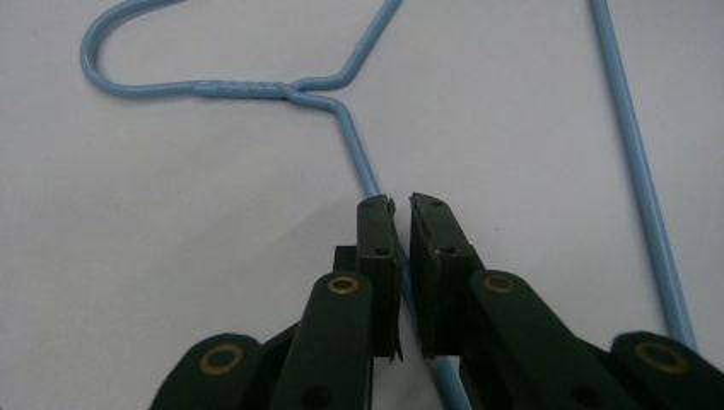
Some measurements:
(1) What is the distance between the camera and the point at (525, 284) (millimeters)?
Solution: Close to 69 mm.
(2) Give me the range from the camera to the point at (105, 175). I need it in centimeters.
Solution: That's 12 cm.
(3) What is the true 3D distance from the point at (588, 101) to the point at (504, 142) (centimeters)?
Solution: They're about 4 cm apart.
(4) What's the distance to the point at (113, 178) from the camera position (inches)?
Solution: 5 in.
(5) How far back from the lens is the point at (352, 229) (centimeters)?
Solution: Around 12 cm.
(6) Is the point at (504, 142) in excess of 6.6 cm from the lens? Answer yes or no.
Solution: Yes.
